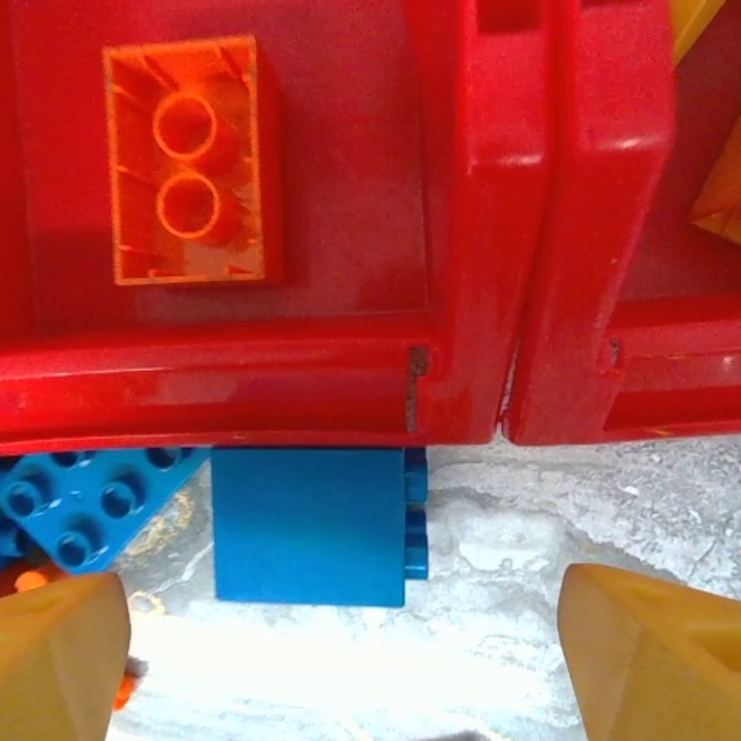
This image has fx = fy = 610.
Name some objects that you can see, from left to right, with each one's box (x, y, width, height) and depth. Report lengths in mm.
- orange plastic piece: [103, 37, 180, 249]; 131 mm
- blue toy brick: [211, 448, 217, 159]; 118 mm

